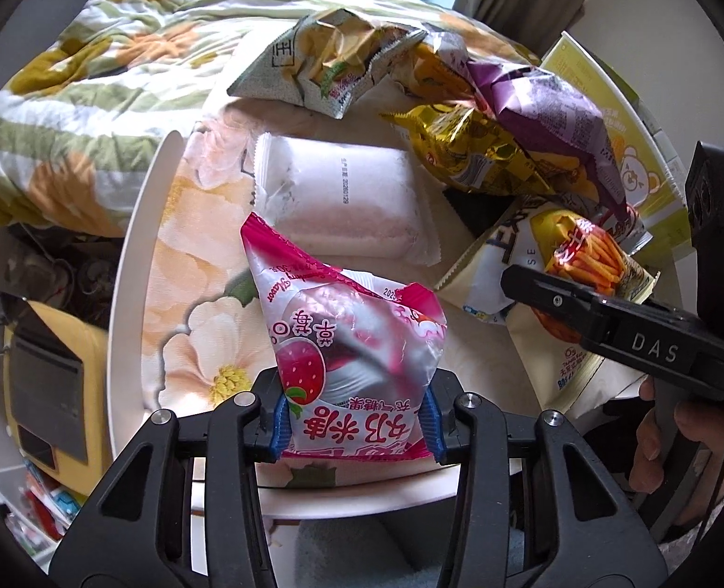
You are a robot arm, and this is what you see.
the depth at point (406, 298), in metres? Answer in a sentence. -> The scene depth at point (406, 298) is 0.093 m.
the depth at point (179, 460), in metres? Answer in a sentence. -> The scene depth at point (179, 460) is 0.061 m.
the depth at point (184, 147), in metres? Answer in a sentence. -> The scene depth at point (184, 147) is 0.150 m.
the depth at point (412, 76), in metres? Answer in a sentence. -> The scene depth at point (412, 76) is 0.193 m.
the depth at point (296, 30), in metres? Answer in a sentence. -> The scene depth at point (296, 30) is 0.139 m.
the depth at point (363, 384), in metres? Answer in a sentence. -> The scene depth at point (363, 384) is 0.082 m.
